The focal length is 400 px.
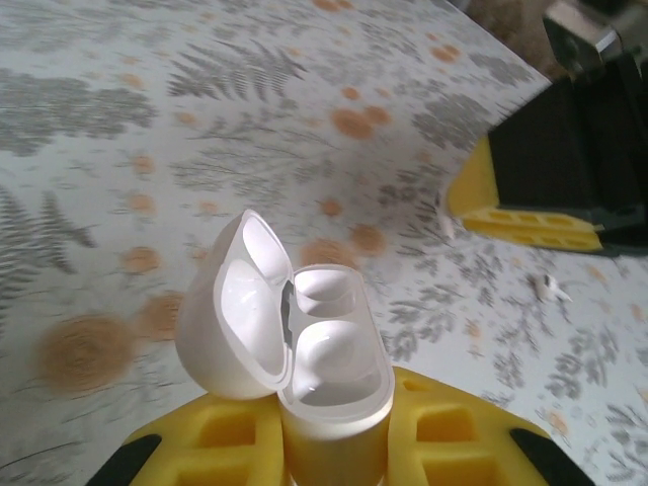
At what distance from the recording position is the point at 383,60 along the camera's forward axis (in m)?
0.495

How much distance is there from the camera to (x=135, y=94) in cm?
30.8

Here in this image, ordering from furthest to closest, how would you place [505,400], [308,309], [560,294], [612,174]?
[560,294]
[505,400]
[612,174]
[308,309]

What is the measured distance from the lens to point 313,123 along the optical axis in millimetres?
363

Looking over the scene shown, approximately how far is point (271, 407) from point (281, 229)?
0.210 metres

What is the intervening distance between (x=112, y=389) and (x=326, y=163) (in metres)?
0.226

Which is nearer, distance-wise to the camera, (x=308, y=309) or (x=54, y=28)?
(x=308, y=309)

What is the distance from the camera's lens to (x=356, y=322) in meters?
0.084

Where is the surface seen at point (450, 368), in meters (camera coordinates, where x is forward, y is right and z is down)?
(0.251, 0.078, 0.079)

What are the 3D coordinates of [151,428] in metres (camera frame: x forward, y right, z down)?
(0.065, -0.029, 0.031)

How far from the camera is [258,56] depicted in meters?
0.402

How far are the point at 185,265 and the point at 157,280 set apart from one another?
18 millimetres

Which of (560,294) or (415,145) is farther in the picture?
(415,145)

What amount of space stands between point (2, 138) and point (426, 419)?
298 mm

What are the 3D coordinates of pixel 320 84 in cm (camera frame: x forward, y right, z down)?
(40.9, -0.7, -16.5)

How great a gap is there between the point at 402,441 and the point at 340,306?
3.8cm

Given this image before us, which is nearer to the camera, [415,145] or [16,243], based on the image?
[16,243]

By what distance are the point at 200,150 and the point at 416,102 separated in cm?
27.0

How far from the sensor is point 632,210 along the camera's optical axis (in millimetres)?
133

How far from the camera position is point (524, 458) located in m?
0.055

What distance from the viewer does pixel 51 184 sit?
23.6cm

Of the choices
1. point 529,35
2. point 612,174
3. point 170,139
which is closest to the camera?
point 612,174

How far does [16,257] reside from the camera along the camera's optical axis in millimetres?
203
